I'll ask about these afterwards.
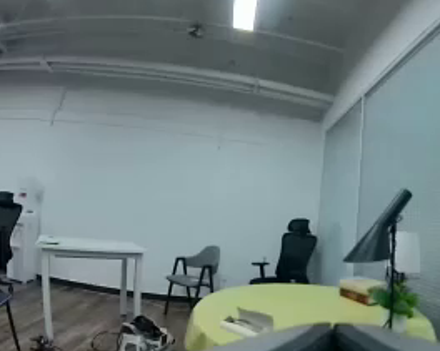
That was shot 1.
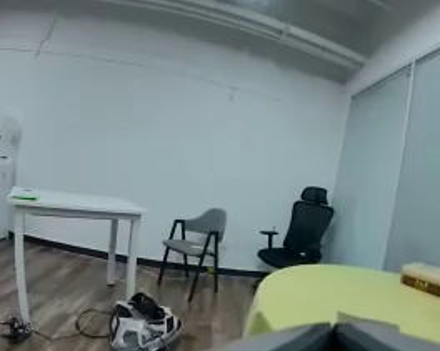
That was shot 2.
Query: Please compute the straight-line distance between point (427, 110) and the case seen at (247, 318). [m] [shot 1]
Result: My estimate is 1.45 meters.
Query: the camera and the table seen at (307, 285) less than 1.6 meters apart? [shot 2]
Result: Yes.
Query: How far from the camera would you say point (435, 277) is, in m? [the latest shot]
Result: That's 0.73 meters.
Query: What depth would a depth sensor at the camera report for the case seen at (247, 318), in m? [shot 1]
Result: The case seen at (247, 318) sits about 0.81 meters away.
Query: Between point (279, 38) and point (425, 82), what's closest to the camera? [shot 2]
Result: That would be point (425, 82).
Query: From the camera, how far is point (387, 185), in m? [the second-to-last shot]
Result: That's 1.44 meters.
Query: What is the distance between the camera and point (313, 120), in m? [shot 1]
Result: Somewhere near 3.41 meters.
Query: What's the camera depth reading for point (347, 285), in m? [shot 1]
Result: I'd say 1.11 meters.
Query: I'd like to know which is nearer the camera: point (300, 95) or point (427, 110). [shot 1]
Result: Should be point (427, 110).
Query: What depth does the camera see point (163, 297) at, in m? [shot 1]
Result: Maybe 3.13 meters.
